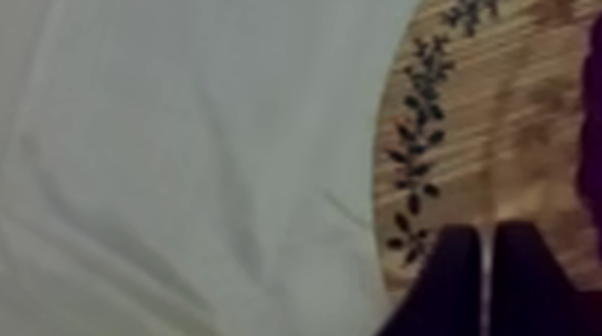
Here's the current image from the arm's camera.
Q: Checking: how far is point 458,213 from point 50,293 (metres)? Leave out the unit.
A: 0.275
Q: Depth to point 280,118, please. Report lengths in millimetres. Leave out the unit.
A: 442
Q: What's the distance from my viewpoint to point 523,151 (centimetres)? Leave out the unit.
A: 37.6
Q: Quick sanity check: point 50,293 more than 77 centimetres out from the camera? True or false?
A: False
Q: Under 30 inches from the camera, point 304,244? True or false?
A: True
